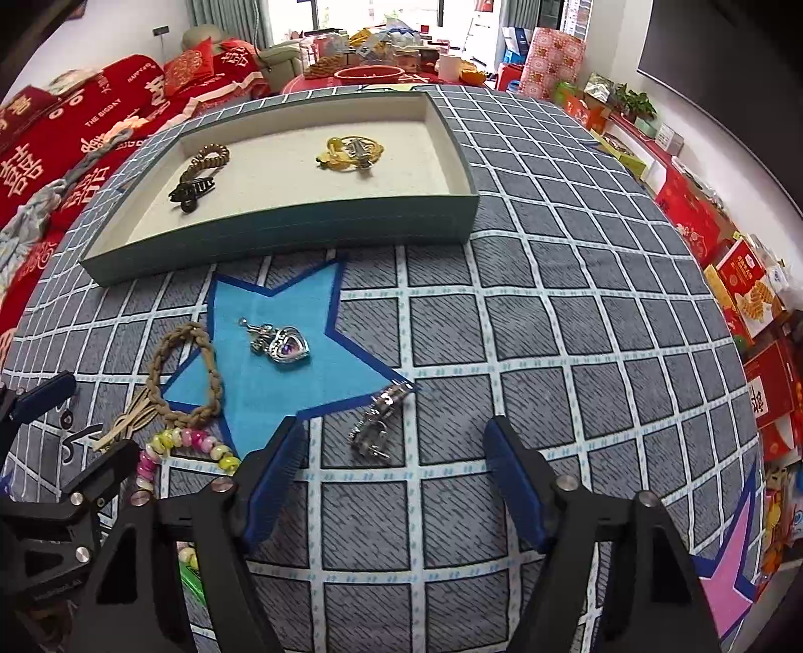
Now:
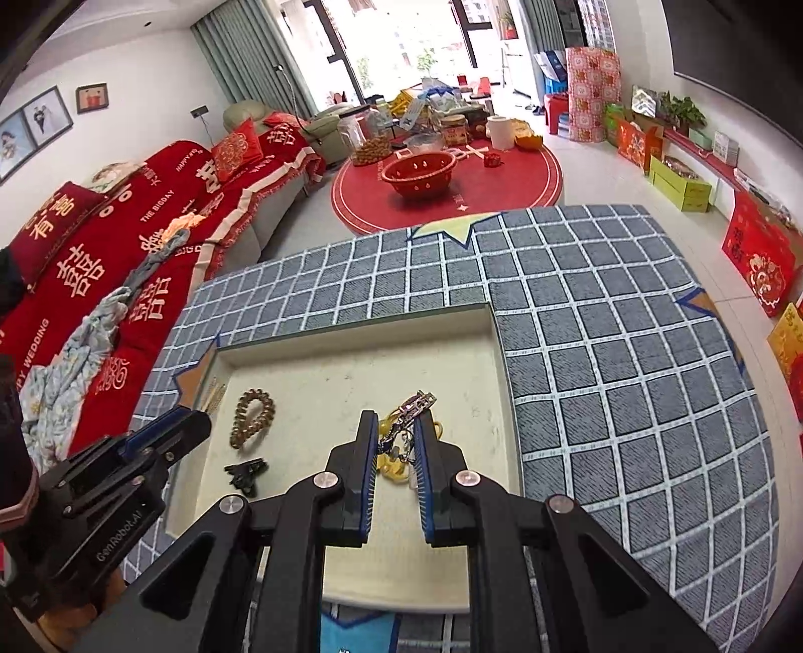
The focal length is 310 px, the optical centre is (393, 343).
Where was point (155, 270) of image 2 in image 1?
[94, 164]
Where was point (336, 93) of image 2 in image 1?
[294, 32]
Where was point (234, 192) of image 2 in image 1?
[181, 100]
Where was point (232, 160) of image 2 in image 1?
[183, 75]
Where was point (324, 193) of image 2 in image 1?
hidden
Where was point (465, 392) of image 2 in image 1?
[402, 137]
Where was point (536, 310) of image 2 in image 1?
[460, 118]
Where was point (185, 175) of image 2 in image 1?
[135, 86]
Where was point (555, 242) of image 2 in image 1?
[480, 100]
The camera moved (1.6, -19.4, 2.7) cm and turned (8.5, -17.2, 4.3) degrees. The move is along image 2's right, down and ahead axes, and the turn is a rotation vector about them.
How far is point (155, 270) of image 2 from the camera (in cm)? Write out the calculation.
Same point in image 1: (94, 164)
Lens distortion: too large to triangulate
Estimated depth ≈ 97.9 cm
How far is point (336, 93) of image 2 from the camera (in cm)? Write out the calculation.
Same point in image 1: (294, 32)
Lens distortion: too large to triangulate
Estimated depth ≈ 311.8 cm
